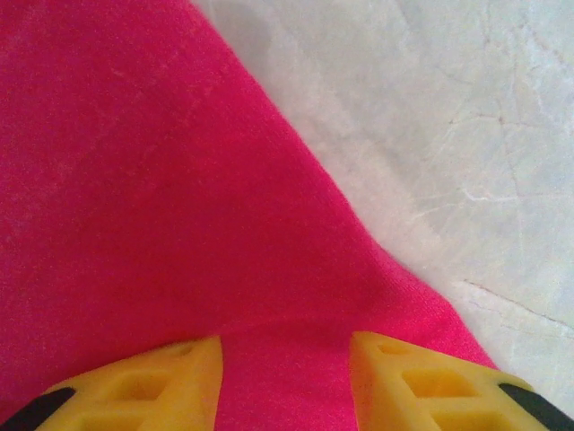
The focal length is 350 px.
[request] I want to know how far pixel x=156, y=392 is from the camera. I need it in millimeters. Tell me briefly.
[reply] That's 72 mm.
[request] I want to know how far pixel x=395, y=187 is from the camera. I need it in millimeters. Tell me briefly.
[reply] That's 88 mm.
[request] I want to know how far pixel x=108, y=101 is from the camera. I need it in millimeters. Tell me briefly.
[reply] That's 67 mm.
